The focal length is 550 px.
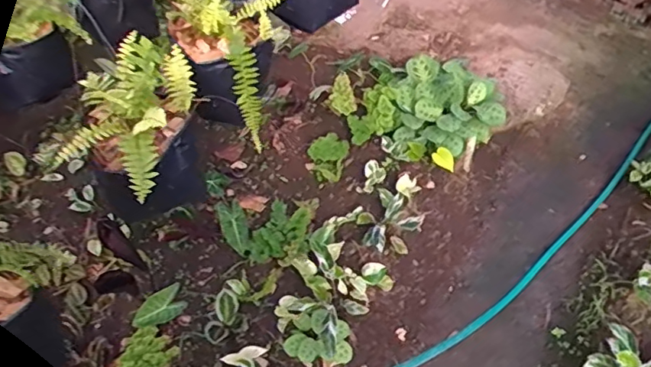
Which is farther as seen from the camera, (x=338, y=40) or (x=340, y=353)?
(x=338, y=40)

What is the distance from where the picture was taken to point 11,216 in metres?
1.556

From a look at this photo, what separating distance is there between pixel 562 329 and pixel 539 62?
1041 mm

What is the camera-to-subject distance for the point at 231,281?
4.765ft

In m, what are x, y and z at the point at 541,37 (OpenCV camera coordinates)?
(0.844, -0.569, 2.137)

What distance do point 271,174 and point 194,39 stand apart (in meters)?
0.863

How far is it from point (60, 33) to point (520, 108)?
1.485 m

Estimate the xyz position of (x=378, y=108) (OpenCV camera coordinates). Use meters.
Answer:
(0.160, -0.226, 1.643)

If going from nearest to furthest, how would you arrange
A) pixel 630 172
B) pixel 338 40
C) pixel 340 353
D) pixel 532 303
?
pixel 340 353 < pixel 532 303 < pixel 630 172 < pixel 338 40

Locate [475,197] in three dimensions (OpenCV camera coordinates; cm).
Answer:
(47.4, 4.5, 172.6)

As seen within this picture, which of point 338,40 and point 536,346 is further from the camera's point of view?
point 338,40

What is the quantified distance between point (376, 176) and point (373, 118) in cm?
18.1

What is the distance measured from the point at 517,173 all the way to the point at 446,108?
351 millimetres

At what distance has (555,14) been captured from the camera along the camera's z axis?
7.438ft

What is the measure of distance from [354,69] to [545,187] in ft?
2.379

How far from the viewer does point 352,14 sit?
2.195m

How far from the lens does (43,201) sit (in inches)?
62.53

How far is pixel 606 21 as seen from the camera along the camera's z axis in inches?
88.44

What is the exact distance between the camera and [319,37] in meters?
2.106

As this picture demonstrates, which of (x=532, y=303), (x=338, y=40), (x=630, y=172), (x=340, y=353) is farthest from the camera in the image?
(x=338, y=40)

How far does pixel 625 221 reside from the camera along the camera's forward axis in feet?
5.323

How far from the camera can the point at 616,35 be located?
2171 mm

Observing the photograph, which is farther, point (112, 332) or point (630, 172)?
point (630, 172)
